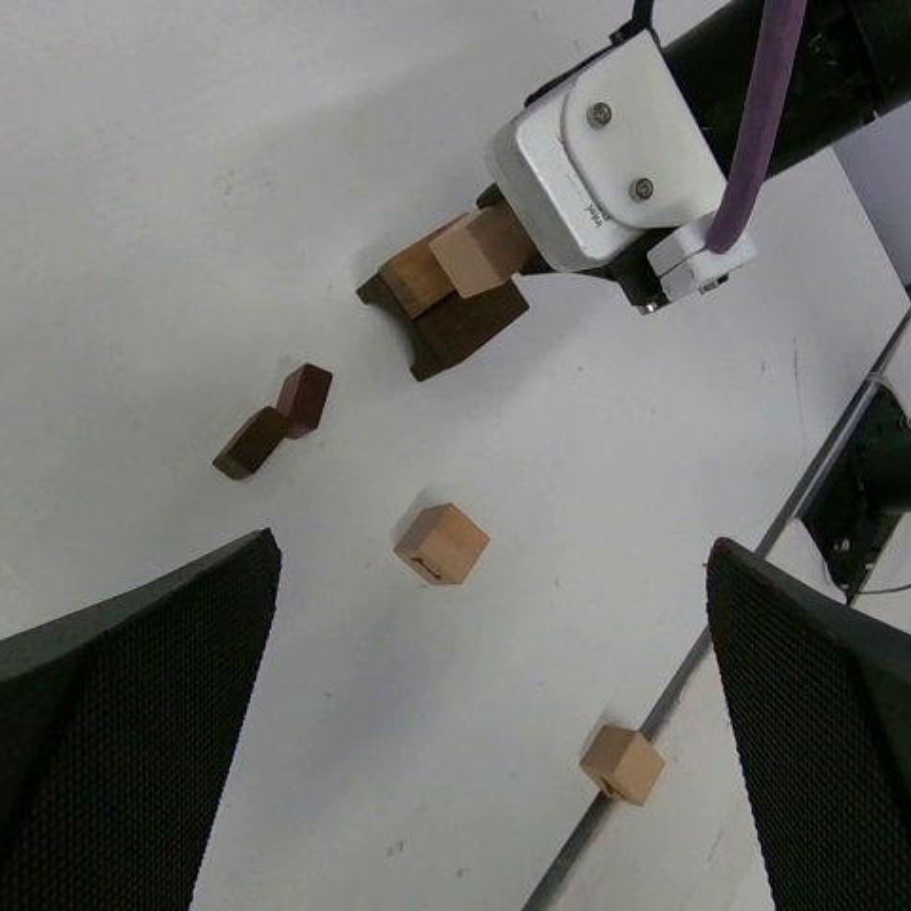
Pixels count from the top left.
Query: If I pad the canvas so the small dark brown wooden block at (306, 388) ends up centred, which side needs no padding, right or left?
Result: right
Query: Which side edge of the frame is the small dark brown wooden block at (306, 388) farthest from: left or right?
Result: right
